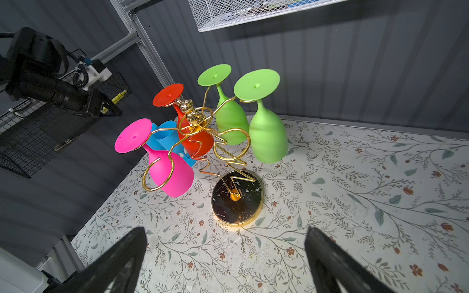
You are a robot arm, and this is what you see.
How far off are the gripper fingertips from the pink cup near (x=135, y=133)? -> Measured from the fingertips, the pink cup near (x=135, y=133) is 0.28 m away.
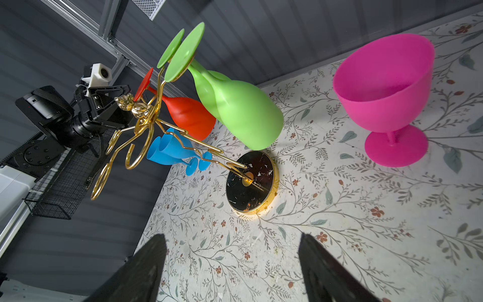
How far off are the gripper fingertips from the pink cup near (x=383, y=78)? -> Measured from the fingertips, the pink cup near (x=383, y=78) is 0.28 m away.
